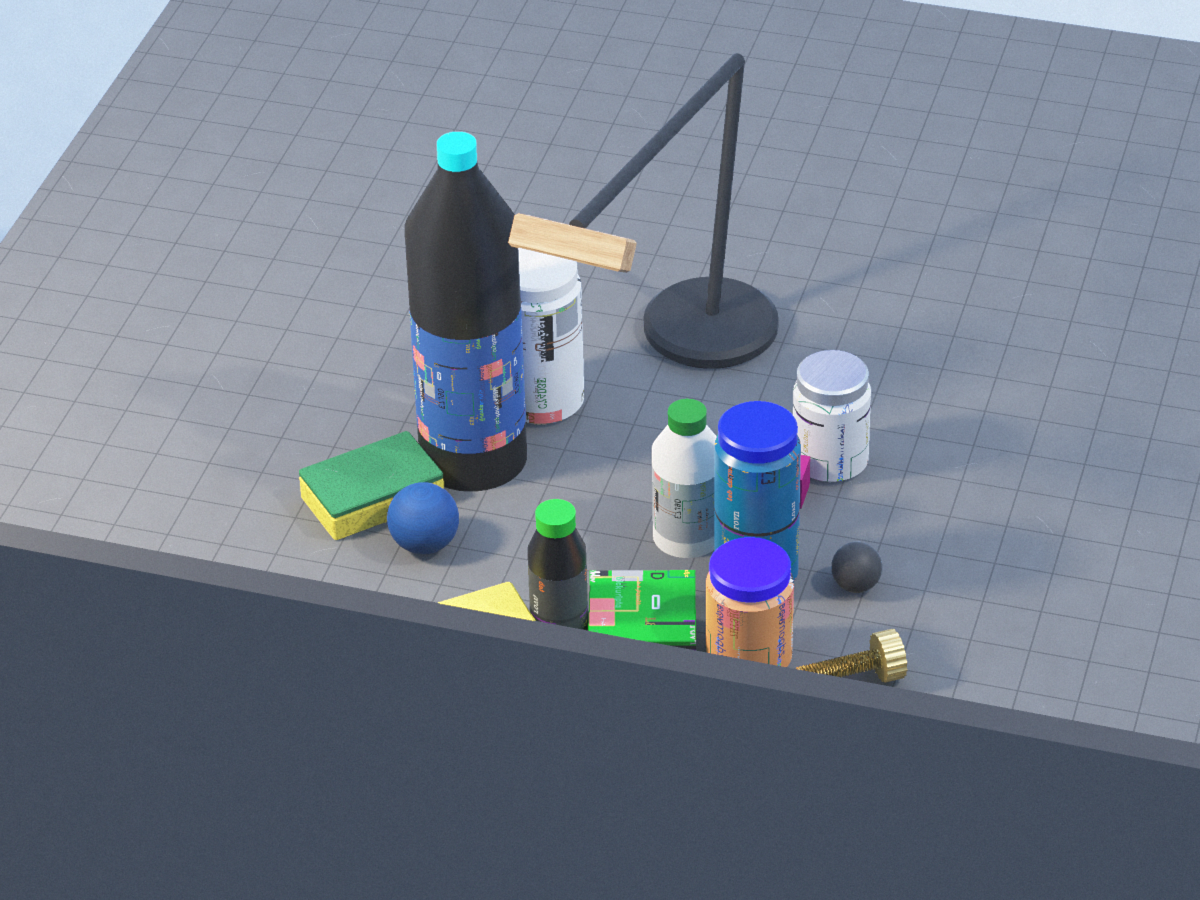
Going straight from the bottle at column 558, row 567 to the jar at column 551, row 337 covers 0.27 m.
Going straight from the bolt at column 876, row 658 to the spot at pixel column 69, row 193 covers 0.94 m.
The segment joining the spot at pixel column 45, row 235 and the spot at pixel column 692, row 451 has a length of 0.72 m.
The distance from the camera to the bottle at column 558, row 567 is 2.74 m.
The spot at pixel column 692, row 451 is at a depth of 2.81 m.
